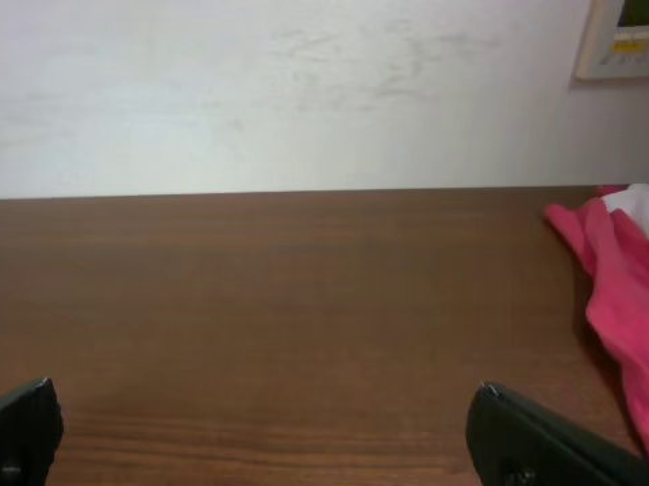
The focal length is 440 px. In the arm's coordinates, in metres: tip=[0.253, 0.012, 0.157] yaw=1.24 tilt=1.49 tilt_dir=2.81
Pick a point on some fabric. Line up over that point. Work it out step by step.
Fabric: pixel (641, 311)
Spot straight below the gripper: below the picture
Offset right in the picture ≈ 0.288 m
Offset up in the picture ≈ 0.209 m
Picture right, in the arm's axes = (cos(yaw), sin(yaw)) = (cos(1.24), sin(1.24)) = (0.325, 0.946)
Picture up, in the arm's axes = (-sin(yaw), cos(yaw)) = (-0.946, 0.325)
Move = offset right × picture right + offset up × picture up = 0.288 × (0.325, 0.946) + 0.209 × (-0.946, 0.325) = (-0.104, 0.340) m
Goal = tip + move = (0.253, 0.012) + (-0.104, 0.340) = (0.149, 0.352) m
Length of the move = √((-0.104)² + 0.340²) = 0.356 m
Already lined up (within 0.02 m)? 0.356 ≥ 0.02, so no
